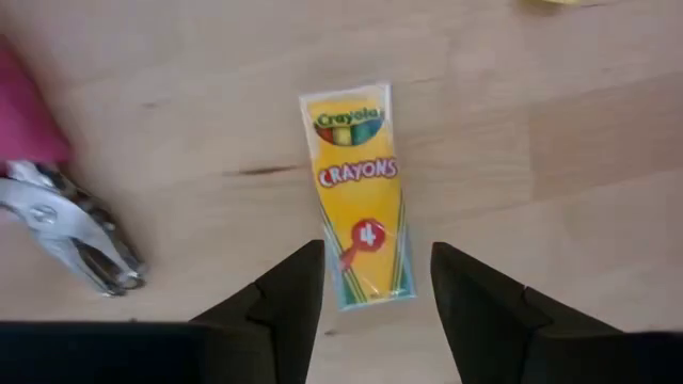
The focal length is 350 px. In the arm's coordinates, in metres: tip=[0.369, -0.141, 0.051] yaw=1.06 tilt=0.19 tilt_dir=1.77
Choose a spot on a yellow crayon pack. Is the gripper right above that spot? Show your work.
Yellow crayon pack: pixel (358, 197)
Spot straight below the gripper: (355, 220)
Offset right in the picture ≈ 0.002 m
Offset up in the picture ≈ 0.009 m
Picture right, in the arm's axes = (cos(yaw), sin(yaw)) = (cos(1.06), sin(1.06)) = (0.489, 0.872)
Picture up, in the arm's axes = (-sin(yaw), cos(yaw)) = (-0.872, 0.489)
Move = offset right · picture right + offset up · picture up = 0.002 · (0.489, 0.872) + 0.009 · (-0.872, 0.489) = (-0.007, 0.006) m
Goal = tip + move = (0.369, -0.141) + (-0.007, 0.006) = (0.362, -0.135) m
Length of the move = √((-0.007)² + 0.006²) = 0.009 m
Lined up (within 0.02 m)? 0.009 < 0.02, so yes
